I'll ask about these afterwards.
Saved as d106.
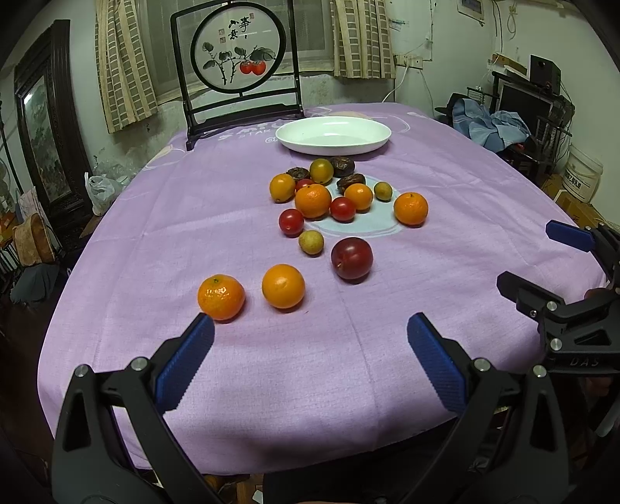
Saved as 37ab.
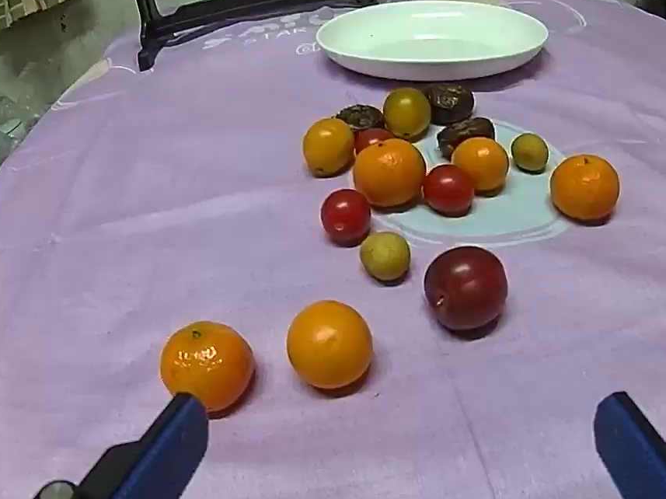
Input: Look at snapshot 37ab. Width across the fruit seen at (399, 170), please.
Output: 44 mm
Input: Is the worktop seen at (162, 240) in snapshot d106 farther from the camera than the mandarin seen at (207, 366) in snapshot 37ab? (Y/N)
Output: Y
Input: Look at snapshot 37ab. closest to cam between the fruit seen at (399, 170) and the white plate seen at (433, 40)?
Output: The fruit
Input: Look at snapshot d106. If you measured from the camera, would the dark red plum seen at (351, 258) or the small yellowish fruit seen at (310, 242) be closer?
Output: The dark red plum
